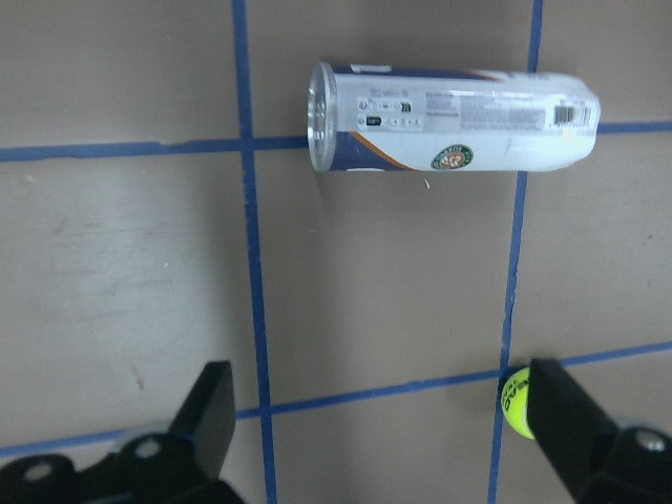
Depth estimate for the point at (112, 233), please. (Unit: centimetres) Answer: It's roughly 37.2 centimetres from the lens.
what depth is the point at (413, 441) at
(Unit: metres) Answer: It's about 0.496 metres away.
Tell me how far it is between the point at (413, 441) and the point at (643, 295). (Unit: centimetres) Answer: About 28.3 centimetres.
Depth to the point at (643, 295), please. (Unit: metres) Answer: Maybe 0.511 metres.
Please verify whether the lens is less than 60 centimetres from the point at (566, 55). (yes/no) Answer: Yes.
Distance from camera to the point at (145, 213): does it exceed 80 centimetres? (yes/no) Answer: No.
